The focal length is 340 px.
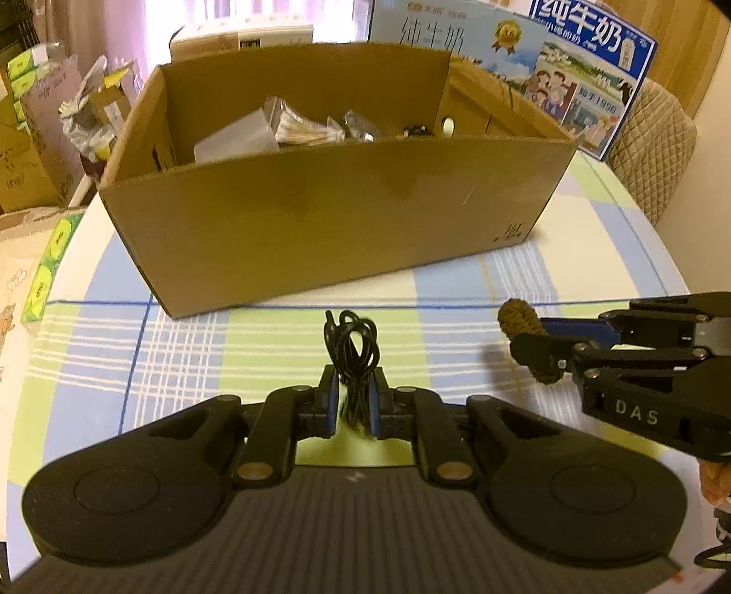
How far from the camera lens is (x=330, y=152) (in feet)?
0.525

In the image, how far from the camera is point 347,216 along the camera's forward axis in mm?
205

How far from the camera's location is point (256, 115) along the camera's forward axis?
10.36 inches

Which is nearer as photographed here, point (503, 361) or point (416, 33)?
point (503, 361)

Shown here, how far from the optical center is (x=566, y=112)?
45.5 cm

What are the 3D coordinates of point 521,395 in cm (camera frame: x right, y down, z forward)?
(12.4, 7.9, 22.6)

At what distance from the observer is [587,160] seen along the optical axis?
0.472m

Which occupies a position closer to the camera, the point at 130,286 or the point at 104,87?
the point at 130,286

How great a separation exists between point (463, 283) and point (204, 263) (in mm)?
204

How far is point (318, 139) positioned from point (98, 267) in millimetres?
252

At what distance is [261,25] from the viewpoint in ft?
1.039

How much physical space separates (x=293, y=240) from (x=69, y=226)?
621 millimetres

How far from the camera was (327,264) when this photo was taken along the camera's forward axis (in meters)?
0.238

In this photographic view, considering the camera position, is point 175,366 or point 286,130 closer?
point 175,366

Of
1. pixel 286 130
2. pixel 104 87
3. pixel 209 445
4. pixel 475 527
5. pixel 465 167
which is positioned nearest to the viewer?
pixel 475 527

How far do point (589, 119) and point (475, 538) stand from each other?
0.652 m

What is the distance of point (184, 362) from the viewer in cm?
21.6

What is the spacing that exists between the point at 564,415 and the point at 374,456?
151 millimetres

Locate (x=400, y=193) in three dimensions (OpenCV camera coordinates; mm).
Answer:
(27, -59, 203)

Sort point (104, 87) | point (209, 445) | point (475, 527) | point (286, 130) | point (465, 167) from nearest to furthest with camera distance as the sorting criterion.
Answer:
1. point (475, 527)
2. point (209, 445)
3. point (465, 167)
4. point (286, 130)
5. point (104, 87)

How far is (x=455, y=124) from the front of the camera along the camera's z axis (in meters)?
0.365

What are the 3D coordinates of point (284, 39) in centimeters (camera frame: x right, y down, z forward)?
(-8.7, -30.4, 32.4)

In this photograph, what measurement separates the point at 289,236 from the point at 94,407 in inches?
7.48
